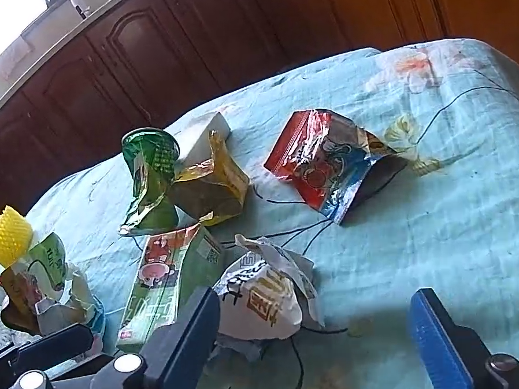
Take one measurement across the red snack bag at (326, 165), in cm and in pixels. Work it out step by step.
Actual size ≈ 5.6 cm
Edge pixels: (302, 197), (358, 126)
Size in pixels = sqrt((358 - 302)^2 + (197 - 126)^2) = 90 px
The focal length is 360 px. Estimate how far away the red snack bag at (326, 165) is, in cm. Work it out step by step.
Depth = focal length * actual size / size in pixels = 360 * 5.6 / 90 = 22.4 cm
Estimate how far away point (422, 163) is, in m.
0.20
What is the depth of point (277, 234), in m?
0.21
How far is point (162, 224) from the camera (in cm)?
24.5
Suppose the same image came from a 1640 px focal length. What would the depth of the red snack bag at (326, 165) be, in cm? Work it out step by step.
Depth = focal length * actual size / size in pixels = 1640 * 5.6 / 90 = 102.0 cm
